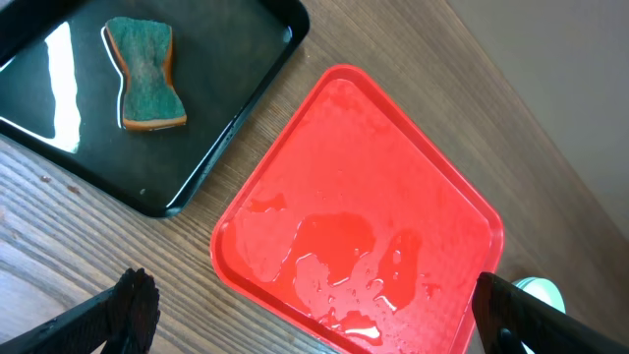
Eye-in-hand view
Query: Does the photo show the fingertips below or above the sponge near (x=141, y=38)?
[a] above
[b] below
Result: [b]
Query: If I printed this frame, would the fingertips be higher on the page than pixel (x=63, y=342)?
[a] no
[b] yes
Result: [b]
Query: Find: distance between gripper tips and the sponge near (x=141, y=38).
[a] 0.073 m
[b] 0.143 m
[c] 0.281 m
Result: [c]
